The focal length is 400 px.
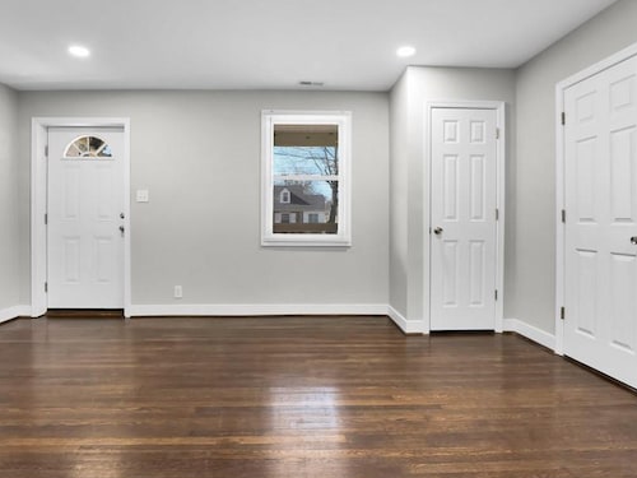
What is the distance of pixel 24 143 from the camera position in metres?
4.16

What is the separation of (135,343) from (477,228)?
10.5 ft

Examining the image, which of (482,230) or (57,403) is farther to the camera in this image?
(482,230)

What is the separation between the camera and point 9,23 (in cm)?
269

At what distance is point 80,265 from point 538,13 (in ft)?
15.8

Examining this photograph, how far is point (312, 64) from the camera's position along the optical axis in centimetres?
351

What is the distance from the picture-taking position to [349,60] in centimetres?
344

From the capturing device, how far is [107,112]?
4181 mm

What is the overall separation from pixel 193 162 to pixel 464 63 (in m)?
2.86

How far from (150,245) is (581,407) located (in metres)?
3.90

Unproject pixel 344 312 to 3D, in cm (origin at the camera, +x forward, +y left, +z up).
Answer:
(438, -28, -80)

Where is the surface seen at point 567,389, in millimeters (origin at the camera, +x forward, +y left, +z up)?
(2543, -1525, -918)

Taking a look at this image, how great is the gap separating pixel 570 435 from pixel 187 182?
379 cm

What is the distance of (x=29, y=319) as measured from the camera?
13.6 feet

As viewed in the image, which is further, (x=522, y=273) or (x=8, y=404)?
(x=522, y=273)

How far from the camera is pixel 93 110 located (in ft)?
13.7

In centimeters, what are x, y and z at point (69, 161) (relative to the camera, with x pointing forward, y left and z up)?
(429, 277, 87)

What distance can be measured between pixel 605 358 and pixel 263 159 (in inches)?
133

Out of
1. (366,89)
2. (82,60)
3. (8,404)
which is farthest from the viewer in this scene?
(366,89)

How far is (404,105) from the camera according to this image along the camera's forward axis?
3721 mm

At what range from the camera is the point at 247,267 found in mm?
4329

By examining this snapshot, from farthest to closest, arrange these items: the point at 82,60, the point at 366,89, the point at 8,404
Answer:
the point at 366,89 → the point at 82,60 → the point at 8,404

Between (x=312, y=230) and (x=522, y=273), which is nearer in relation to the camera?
(x=522, y=273)
